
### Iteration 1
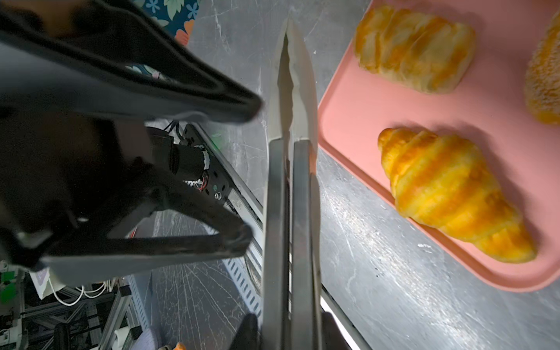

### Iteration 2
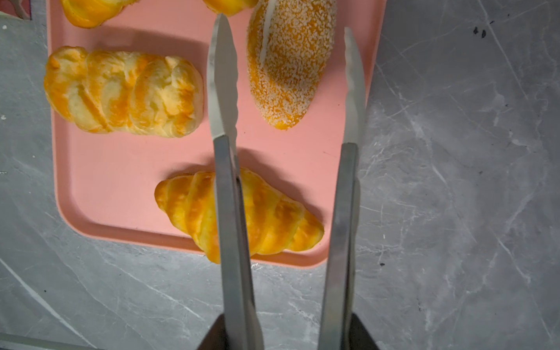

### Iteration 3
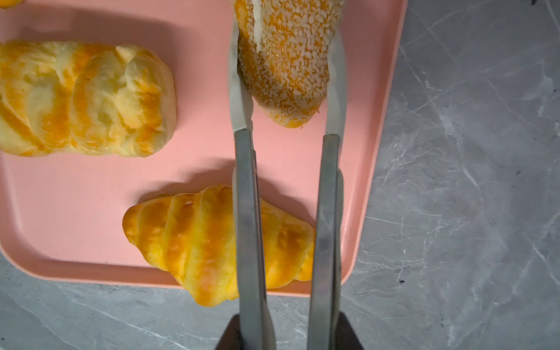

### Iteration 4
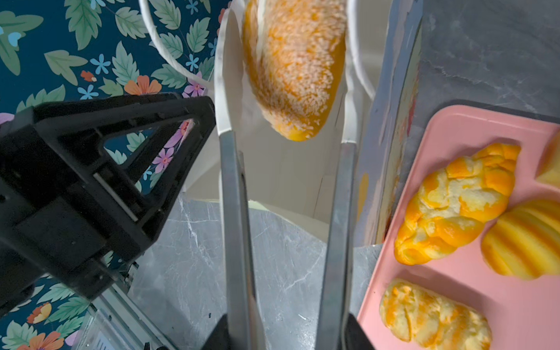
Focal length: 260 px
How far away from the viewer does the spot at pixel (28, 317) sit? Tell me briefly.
0.503m from the camera.
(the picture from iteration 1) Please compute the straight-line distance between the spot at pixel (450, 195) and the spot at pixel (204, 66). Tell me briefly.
Best guess: 0.205m.
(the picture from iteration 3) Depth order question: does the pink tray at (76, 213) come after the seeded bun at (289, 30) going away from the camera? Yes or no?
Yes.
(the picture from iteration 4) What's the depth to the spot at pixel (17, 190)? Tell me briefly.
The spot at pixel (17, 190) sits about 0.093m away.
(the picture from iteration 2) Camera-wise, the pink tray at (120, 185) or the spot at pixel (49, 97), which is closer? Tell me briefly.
Looks like the spot at pixel (49, 97).
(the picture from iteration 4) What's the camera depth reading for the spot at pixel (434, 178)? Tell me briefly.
It's roughly 0.321m from the lens.
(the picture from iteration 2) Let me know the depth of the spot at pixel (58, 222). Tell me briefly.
About 0.269m.
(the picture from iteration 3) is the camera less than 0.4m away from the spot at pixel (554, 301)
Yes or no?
Yes.
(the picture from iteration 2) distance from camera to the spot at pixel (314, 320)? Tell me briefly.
0.282m or so.
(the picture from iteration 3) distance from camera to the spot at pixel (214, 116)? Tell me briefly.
I'd estimate 0.186m.
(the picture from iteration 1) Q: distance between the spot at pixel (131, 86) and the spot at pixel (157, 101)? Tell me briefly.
Just about 0.008m.
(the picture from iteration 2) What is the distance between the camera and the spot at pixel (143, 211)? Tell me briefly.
0.261m from the camera.
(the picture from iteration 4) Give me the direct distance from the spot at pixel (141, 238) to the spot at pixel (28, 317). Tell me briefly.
It's about 0.593m.
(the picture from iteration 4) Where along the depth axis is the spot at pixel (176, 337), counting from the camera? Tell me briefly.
Roughly 0.482m.
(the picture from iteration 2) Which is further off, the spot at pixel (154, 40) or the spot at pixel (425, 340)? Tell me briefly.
The spot at pixel (425, 340) is farther.
